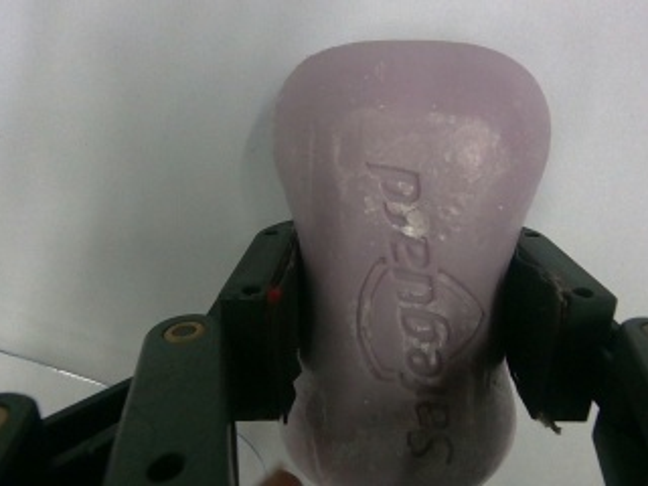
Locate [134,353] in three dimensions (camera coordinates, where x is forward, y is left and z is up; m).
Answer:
(0.120, 0.050, -0.029)

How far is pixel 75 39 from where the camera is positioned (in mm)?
101

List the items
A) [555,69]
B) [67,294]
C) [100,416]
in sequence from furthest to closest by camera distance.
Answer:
1. [67,294]
2. [555,69]
3. [100,416]

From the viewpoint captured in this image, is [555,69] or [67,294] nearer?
[555,69]

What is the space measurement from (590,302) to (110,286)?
0.108m

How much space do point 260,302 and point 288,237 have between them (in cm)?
2.3

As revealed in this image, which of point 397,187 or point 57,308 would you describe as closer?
point 397,187

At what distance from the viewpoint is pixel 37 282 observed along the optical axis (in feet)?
0.381

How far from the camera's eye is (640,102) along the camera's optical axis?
0.096 meters

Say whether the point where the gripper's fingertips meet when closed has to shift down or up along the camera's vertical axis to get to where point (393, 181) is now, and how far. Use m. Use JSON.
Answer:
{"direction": "up", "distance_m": 0.017}

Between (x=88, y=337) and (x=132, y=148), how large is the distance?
51 mm

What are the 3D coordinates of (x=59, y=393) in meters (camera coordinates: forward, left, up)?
(0.124, 0.071, -0.041)

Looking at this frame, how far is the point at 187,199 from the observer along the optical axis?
108 mm

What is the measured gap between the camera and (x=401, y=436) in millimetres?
75

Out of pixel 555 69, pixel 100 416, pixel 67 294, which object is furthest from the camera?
pixel 67 294

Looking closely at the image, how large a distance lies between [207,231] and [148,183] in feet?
0.058

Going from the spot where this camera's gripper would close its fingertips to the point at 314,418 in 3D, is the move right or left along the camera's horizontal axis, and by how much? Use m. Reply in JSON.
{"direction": "left", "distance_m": 0.020}

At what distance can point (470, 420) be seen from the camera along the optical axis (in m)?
0.076

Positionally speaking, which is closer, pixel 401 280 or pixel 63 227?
pixel 401 280

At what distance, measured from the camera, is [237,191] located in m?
0.107

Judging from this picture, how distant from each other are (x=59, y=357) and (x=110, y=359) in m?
0.013

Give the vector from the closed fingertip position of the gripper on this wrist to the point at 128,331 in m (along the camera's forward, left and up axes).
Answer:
(0.006, 0.069, -0.015)

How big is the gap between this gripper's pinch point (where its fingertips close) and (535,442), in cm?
6.4

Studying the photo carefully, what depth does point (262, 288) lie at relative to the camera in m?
0.073

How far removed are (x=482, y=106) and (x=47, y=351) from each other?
12.2 centimetres

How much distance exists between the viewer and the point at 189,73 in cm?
10.1

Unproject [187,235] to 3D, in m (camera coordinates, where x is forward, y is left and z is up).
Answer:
(0.111, 0.033, 0.002)
